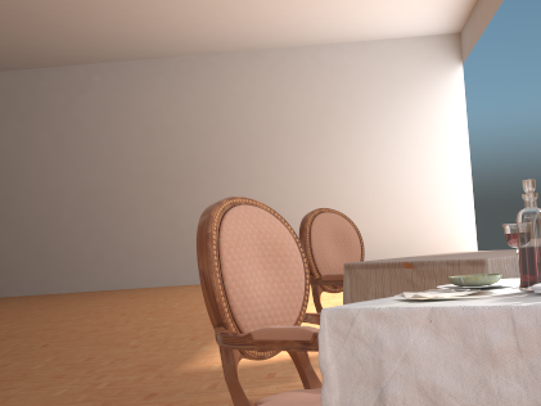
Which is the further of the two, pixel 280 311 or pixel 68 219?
pixel 68 219

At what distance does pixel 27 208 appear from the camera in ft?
65.9

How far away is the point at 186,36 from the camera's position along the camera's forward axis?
59.0ft

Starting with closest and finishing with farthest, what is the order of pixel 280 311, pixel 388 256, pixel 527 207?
pixel 527 207
pixel 280 311
pixel 388 256

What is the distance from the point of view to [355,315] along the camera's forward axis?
220cm

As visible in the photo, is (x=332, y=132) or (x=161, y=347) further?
(x=332, y=132)

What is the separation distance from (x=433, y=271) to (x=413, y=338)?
239 centimetres

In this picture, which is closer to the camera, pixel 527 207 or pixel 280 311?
pixel 527 207

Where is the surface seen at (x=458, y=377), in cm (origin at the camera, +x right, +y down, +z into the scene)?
(34, 31, 207)

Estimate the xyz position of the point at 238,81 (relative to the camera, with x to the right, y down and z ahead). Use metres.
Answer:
(-0.56, -2.12, 19.83)

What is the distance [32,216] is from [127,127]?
2303 mm

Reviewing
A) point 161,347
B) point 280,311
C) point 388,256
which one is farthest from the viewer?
point 388,256

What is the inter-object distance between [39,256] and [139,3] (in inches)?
256

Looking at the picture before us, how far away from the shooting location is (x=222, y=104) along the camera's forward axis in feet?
65.1

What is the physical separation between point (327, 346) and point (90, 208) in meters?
18.1

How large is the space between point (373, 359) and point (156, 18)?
14.6 metres

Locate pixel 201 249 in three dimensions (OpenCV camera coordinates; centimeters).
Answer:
(-17, 11, 275)

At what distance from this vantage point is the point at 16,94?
20.1 metres

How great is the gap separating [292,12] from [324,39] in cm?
266

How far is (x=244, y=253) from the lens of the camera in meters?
2.81

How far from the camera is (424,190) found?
19541 millimetres

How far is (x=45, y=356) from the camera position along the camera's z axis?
872cm

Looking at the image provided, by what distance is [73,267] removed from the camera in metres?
20.0
